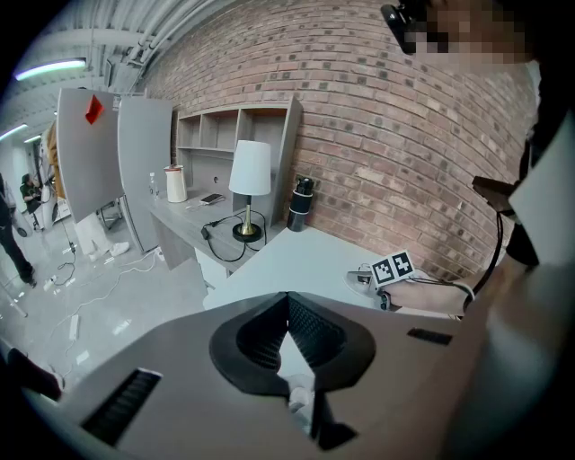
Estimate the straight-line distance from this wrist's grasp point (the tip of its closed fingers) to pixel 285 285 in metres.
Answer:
0.302

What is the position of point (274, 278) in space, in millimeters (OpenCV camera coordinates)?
(-34, 158, 400)

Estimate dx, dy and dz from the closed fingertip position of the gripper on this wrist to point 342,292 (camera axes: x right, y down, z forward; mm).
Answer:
(177, 157, 285)

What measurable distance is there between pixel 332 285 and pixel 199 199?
91.4 centimetres

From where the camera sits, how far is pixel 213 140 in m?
0.734

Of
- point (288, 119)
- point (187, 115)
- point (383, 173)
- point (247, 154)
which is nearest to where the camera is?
point (247, 154)

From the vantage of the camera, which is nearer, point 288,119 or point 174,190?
point 288,119

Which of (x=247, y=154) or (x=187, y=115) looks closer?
(x=247, y=154)

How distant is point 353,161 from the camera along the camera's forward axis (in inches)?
20.77

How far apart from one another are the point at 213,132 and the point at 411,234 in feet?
4.117

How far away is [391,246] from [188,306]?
4.720ft

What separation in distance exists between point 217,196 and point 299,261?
727mm

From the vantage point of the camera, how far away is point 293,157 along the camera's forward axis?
2.094 ft

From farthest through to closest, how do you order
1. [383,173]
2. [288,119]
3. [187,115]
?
1. [187,115]
2. [383,173]
3. [288,119]

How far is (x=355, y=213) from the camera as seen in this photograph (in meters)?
0.611

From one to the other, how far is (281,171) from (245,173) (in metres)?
0.212

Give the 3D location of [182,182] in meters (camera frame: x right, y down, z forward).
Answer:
(-0.634, -0.276, 0.700)

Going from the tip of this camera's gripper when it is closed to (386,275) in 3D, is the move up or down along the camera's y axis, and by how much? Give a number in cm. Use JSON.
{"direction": "down", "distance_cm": 6.2}

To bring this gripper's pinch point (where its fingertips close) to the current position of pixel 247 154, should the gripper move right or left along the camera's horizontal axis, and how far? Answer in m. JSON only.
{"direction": "left", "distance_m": 0.129}

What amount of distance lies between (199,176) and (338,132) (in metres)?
1.023

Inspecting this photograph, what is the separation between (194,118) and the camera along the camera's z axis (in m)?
0.656

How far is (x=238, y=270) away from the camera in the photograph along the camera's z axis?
0.398 m

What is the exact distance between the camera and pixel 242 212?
76.4cm

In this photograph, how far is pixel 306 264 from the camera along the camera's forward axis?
1.582 feet

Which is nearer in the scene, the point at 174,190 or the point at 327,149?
the point at 327,149

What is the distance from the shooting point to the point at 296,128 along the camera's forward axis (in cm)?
53.8

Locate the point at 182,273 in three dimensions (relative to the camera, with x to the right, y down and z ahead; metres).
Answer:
(-0.978, 0.441, 1.078)
